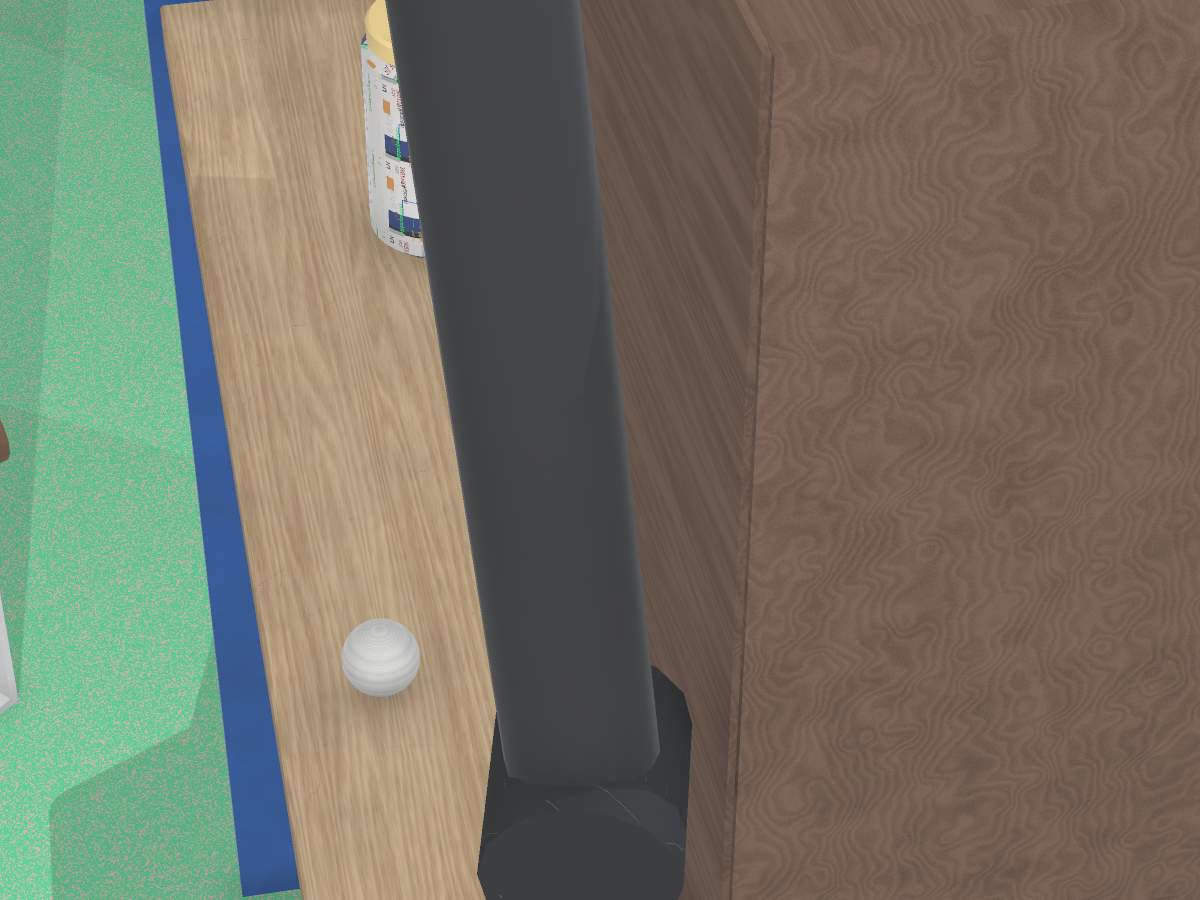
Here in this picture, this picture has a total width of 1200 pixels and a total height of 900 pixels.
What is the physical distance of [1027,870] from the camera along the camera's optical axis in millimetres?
1397

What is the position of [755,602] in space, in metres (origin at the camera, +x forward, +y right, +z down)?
(1.238, 0.063, 0.062)

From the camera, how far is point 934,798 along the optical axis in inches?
53.04

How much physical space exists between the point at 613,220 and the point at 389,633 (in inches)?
11.47

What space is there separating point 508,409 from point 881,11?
19.4cm

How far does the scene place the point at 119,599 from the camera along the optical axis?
2918mm

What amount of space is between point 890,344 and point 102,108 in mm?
2483

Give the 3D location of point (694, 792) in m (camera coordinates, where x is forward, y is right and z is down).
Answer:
(1.384, 0.043, 0.155)

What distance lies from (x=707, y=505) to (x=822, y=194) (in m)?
0.197

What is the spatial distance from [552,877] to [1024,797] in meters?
0.241

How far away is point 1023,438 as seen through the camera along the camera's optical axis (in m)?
1.215

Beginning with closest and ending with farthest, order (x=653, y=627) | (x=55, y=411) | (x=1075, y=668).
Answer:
1. (x=1075, y=668)
2. (x=653, y=627)
3. (x=55, y=411)

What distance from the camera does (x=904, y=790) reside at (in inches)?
52.70

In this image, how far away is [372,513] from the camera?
167.0 centimetres

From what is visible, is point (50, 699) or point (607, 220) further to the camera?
point (50, 699)

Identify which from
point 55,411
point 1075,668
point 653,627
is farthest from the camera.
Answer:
point 55,411

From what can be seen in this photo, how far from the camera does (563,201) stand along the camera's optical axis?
1.045 meters

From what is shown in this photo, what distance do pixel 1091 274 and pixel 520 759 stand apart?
297 millimetres

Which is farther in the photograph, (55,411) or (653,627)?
(55,411)

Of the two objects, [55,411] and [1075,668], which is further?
[55,411]

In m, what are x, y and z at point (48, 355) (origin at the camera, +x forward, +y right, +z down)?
(3.191, -0.574, -0.098)

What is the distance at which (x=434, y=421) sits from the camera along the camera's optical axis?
5.669 ft

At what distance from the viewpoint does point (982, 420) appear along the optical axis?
120.3 cm
